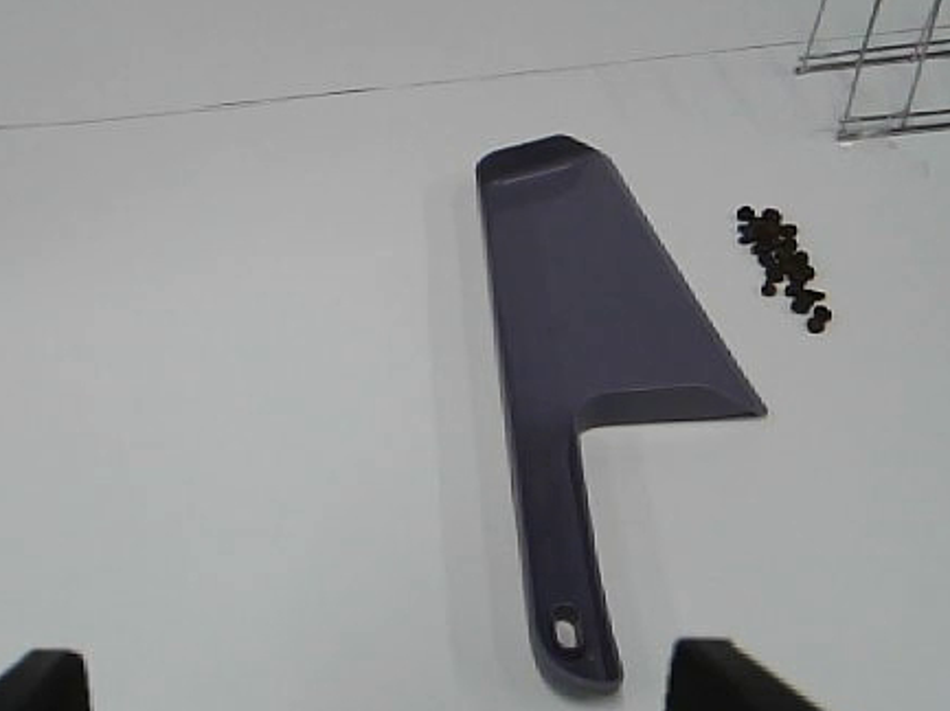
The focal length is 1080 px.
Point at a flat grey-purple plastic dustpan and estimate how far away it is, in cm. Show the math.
Location: (606, 312)
Edge pixels: (507, 425), (758, 395)
Size in pixels = √((758 - 507)² + (425 - 395)²) = 253 px
Physical size ≈ 10.8 cm
Distance = focal length · physical size / size in pixels = 1080 · 10.8 / 253 = 46.1 cm
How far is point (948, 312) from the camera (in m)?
0.490
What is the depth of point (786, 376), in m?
0.472
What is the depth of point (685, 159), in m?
0.576
